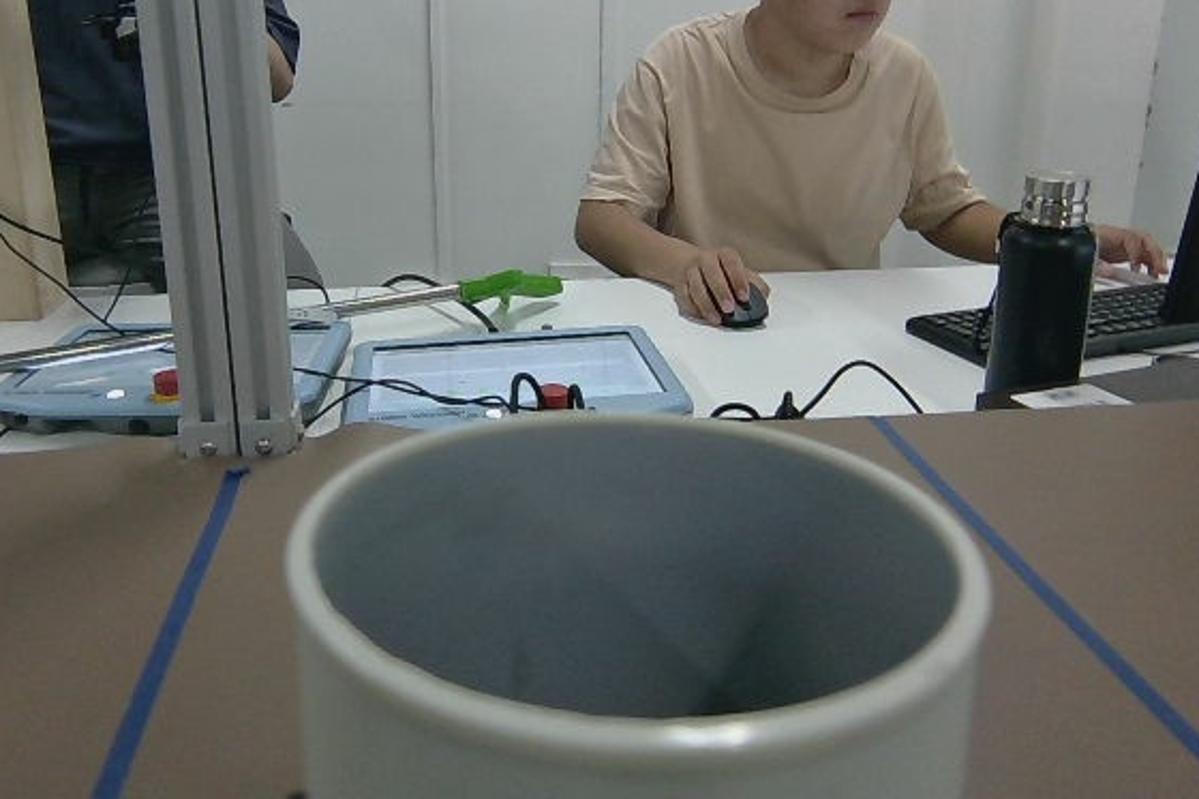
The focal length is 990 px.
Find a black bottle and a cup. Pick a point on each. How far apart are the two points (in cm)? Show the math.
Black bottle: pixel (1048, 247), depth ≈ 78.2 cm
Cup: pixel (553, 605), depth ≈ 16.6 cm
Difference in the image plane ≈ 41.4 cm
Depth difference = 78.2 − 16.6 = 61.6 cm
Straight-line distance = √(difference in the image plane² + depth difference²) = √(41.4² + 61.6²) = 74.2 cm
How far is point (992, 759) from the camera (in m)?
0.359
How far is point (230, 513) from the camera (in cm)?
53.0
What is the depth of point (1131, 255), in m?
1.285
